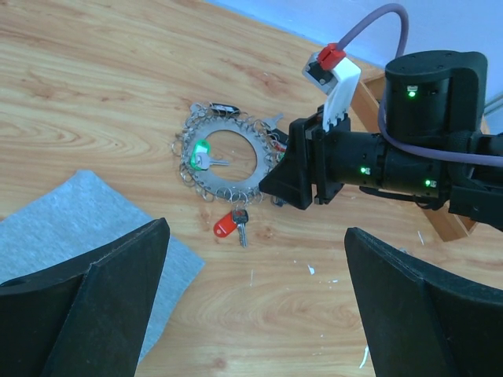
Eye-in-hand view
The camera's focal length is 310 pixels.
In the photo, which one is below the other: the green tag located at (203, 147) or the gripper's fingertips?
The gripper's fingertips.
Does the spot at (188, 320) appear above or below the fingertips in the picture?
Below.
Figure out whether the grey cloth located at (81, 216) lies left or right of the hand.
Left.
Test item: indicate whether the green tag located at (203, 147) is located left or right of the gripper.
Left.
